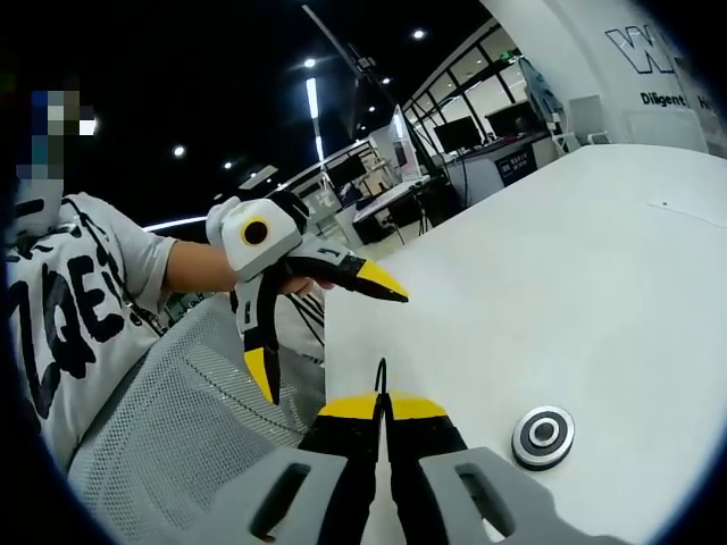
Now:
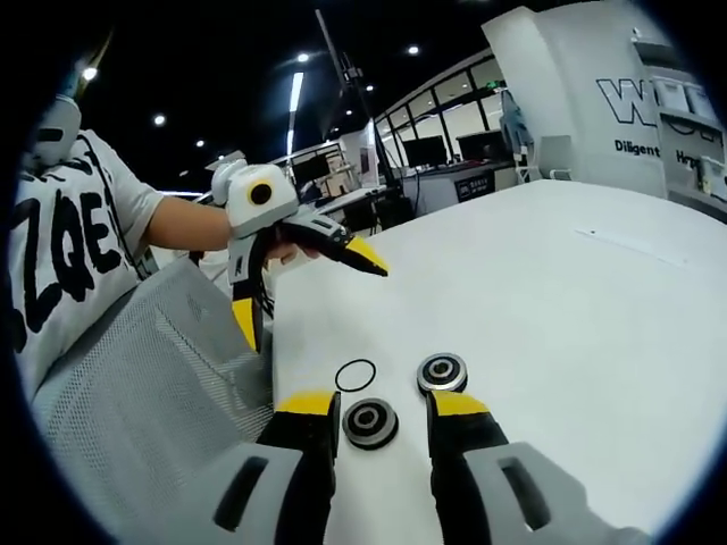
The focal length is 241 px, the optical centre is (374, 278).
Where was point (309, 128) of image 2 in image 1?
[336, 131]
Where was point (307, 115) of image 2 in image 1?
[330, 118]
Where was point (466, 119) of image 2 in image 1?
[489, 95]
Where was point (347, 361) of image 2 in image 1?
hidden
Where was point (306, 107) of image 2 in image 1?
[327, 111]
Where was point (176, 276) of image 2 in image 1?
[200, 323]
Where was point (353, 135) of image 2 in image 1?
[382, 131]
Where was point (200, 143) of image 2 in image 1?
[228, 165]
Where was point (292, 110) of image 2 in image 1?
[314, 117]
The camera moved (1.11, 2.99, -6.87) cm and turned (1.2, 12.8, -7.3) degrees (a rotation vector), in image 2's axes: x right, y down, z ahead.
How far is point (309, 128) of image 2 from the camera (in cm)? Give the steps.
Same point in image 1: (336, 131)
Lens distortion: too large to triangulate
Depth ≈ 392.3 cm
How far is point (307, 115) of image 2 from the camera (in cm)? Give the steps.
Same point in image 1: (330, 118)
Lens distortion: too large to triangulate
Depth ≈ 343.8 cm
